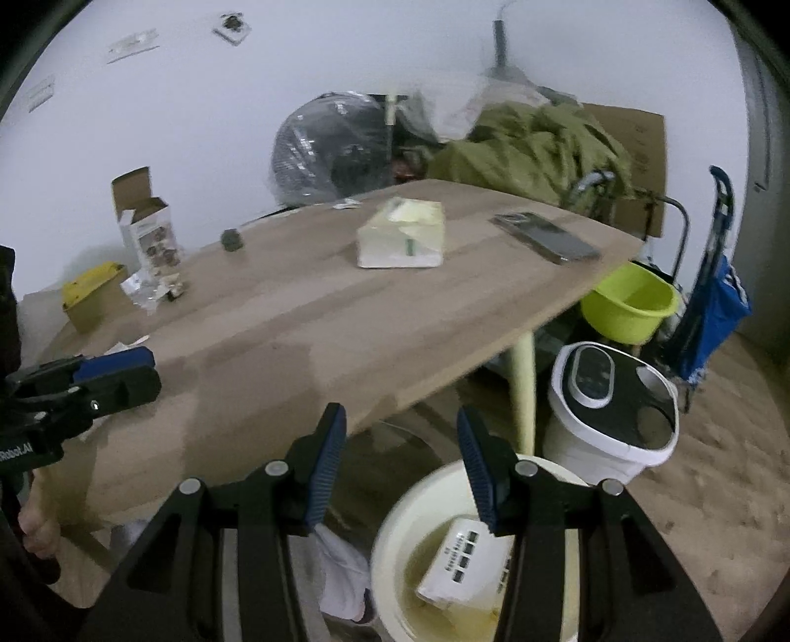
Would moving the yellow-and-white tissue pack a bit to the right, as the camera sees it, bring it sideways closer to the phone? yes
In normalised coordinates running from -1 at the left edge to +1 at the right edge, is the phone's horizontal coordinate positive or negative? positive
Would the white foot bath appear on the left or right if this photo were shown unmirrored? right
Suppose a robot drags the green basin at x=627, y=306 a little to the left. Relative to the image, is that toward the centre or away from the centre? toward the centre
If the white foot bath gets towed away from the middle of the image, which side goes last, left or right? left
